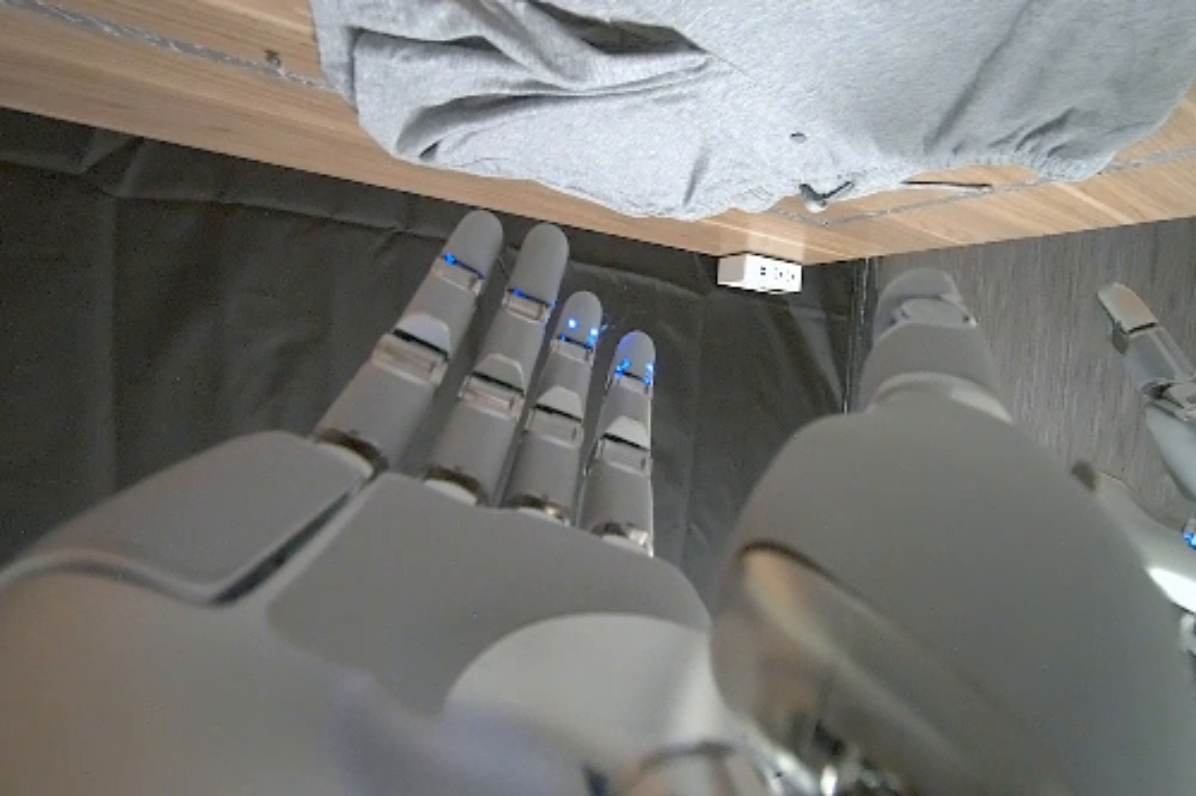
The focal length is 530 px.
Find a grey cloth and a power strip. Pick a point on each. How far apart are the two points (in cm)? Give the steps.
Grey cloth: at (692, 77), depth ≈ 34.1 cm
Power strip: at (749, 271), depth ≈ 90.9 cm
Gap across the image ≈ 21.5 cm
Depth gap = 90.9 - 34.1 = 56.8 cm
Total distance = √(gap across the image² + depth gap²) = √(21.5² + 56.8²) = 60.7 cm
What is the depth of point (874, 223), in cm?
68.1
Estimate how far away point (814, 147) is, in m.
0.432
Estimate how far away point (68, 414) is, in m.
0.543
